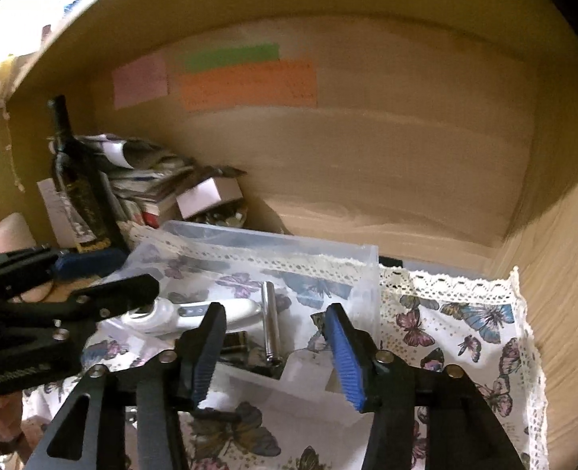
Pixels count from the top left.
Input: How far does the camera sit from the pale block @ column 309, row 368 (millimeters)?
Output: 206 mm
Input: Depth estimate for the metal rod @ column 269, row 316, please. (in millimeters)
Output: 243 mm
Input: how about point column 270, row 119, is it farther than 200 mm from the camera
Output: Yes
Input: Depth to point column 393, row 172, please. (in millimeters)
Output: 304 mm
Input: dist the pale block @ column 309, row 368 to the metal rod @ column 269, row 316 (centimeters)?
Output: 6.8 cm
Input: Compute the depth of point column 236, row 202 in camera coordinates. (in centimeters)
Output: 36.9 cm
